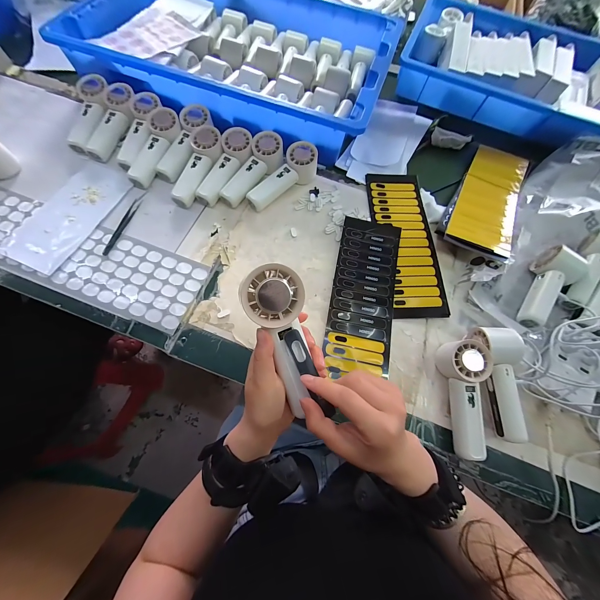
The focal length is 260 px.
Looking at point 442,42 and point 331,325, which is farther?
point 442,42

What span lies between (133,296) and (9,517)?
57.1 centimetres

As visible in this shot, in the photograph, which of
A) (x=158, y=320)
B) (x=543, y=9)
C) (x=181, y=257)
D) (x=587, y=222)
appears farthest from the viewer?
(x=543, y=9)

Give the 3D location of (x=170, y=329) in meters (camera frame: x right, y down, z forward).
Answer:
(-0.202, 0.046, 0.405)

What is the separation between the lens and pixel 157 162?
501mm

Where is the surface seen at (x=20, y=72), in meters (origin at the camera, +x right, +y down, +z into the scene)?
(-0.692, -0.564, 0.641)

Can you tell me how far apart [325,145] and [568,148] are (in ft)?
1.933

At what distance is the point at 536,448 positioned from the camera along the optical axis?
0.384 m

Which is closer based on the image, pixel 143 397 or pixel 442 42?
pixel 442 42

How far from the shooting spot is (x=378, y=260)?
46.6 centimetres

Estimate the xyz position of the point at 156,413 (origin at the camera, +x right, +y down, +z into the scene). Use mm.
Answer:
(-567, 450, 1024)

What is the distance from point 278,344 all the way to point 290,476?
136mm

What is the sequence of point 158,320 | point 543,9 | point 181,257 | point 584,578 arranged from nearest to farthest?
point 158,320
point 181,257
point 543,9
point 584,578

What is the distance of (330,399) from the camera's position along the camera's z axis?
21.5 centimetres

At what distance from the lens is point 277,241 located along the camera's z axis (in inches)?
18.71

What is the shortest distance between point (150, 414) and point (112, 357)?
27.9 centimetres

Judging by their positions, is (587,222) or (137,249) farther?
(587,222)

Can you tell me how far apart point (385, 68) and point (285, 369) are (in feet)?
2.239

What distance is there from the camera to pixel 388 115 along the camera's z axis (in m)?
0.635

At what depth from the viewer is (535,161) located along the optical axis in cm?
63.8

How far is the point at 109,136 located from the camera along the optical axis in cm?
52.4

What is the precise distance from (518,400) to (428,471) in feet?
0.739

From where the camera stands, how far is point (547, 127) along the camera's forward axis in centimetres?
62.6
